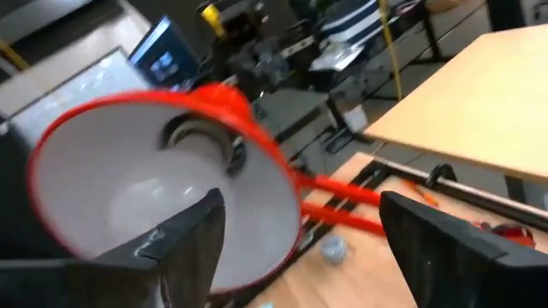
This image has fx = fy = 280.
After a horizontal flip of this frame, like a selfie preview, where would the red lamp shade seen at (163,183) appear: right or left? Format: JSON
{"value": "right"}
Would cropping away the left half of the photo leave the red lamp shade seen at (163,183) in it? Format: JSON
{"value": "no"}
